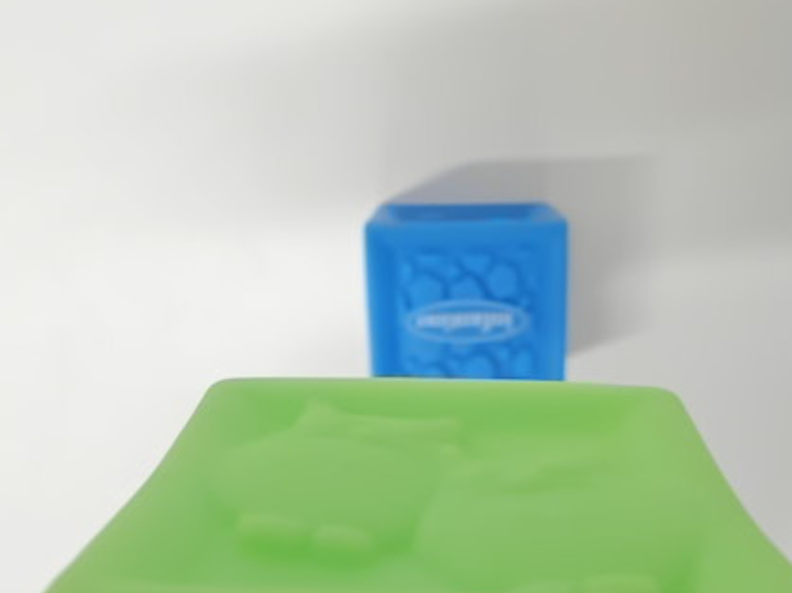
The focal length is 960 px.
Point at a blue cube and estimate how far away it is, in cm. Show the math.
Location: (467, 277)
Edge pixels: (368, 290), (565, 290)
Span in the image = 565 - 368 = 197 px
True span ≈ 5.3 cm
Distance from the camera = focal length × true span / span in the image = 960 × 5.3 / 197 = 25.8 cm
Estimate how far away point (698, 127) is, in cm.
29.3
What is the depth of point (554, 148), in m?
0.295
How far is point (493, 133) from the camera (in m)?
0.294
